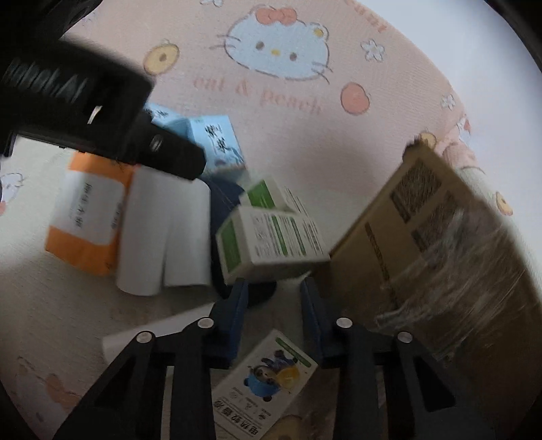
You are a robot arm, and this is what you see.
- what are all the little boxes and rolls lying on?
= they're lying on a pinkish fabric with cartoon prints on it.
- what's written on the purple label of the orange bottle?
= the label on the orange bottle is white, not purple.
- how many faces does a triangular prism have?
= a triangular prism has five faces, two triangles and three rectangles.
- What's farther from the viewpoint: the point at (173,271) or the loose white roll located at (175,323)?
= point at (173,271)
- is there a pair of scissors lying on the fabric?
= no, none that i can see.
